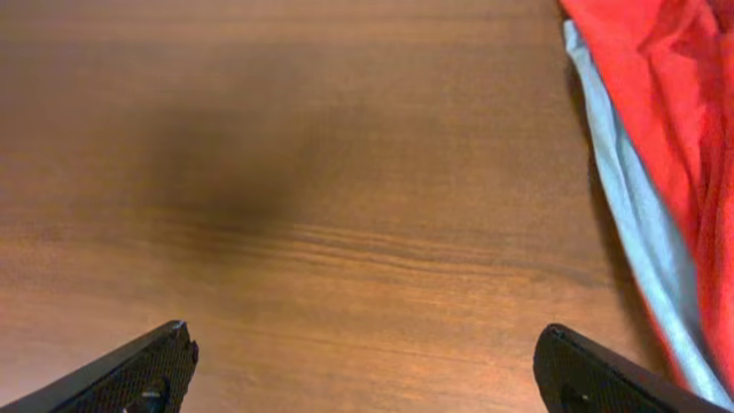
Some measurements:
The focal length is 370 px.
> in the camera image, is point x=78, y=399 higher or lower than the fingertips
Lower
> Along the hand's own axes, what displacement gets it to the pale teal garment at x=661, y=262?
9.7 inches right; 3.9 inches down; 7.5 inches forward
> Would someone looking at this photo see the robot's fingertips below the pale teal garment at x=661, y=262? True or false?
True
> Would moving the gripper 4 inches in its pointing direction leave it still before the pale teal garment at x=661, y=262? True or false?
True
